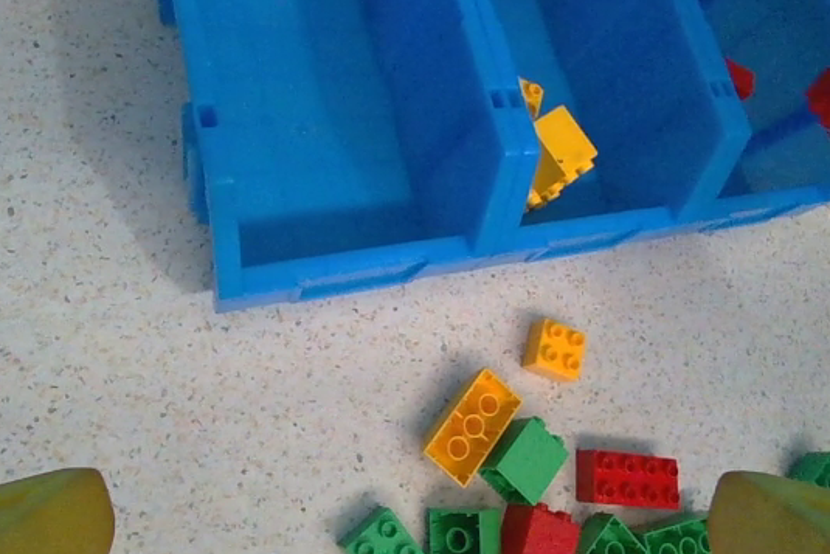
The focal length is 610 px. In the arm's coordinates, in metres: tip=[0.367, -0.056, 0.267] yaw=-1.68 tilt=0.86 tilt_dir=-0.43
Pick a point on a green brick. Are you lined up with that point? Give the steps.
Green brick: pixel (379, 547)
Going straight down, the gripper lands at: (246, 490)
Offset right in the image ≈ 0.069 m
Offset up in the image ≈ -0.028 m
Image right, in the arm's axes = (cos(yaw), sin(yaw)) = (cos(-1.68), sin(-1.68)) = (-0.109, -0.994)
Image up, in the arm's axes = (-sin(yaw), cos(yaw)) = (0.994, -0.109)
Move = offset right × image right + offset up × image up = 0.069 × (-0.109, -0.994) + (-0.028) × (0.994, -0.109) = (-0.035, -0.066) m
Target = tip + move = (0.367, -0.056) + (-0.035, -0.066) = (0.332, -0.122) m
Length of the move = √((-0.035)² + (-0.066)²) = 0.075 m
Lined up (within 0.02 m)? 0.075 ≥ 0.02, so no
